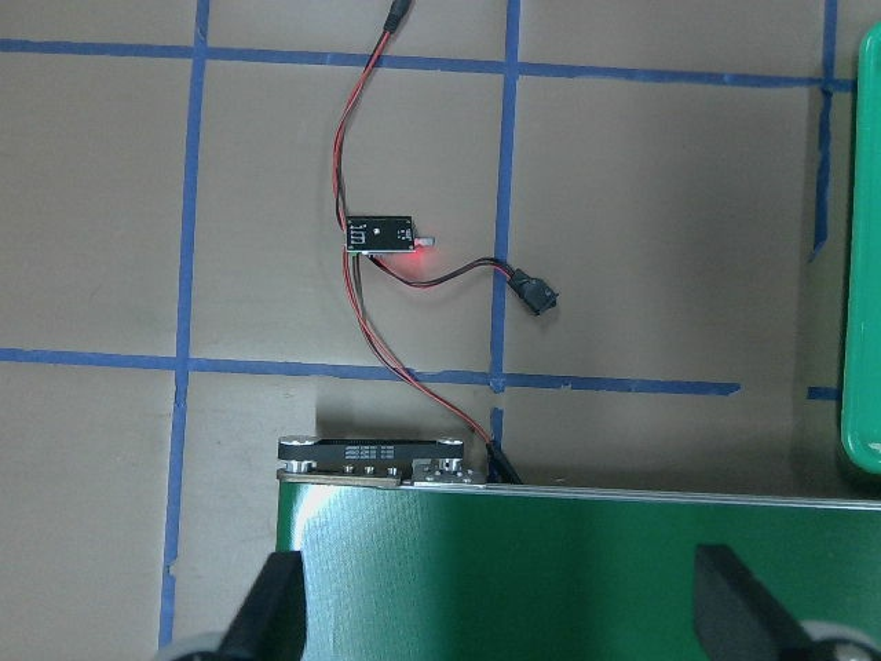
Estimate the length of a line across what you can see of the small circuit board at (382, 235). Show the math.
True span ≈ 5.2 cm
Endpoints: (346, 235), (416, 235)
Span in pixels = 416 - 346 = 70 px
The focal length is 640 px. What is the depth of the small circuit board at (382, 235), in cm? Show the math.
Distance from the camera = focal length * true span / span in pixels = 640 * 5.2 / 70 = 47.5 cm
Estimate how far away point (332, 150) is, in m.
0.492
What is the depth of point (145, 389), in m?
0.487
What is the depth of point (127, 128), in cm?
49.2
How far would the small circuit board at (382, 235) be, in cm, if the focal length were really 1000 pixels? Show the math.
Distance from the camera = focal length * true span / span in pixels = 1000 * 5.2 / 70 = 74.3 cm
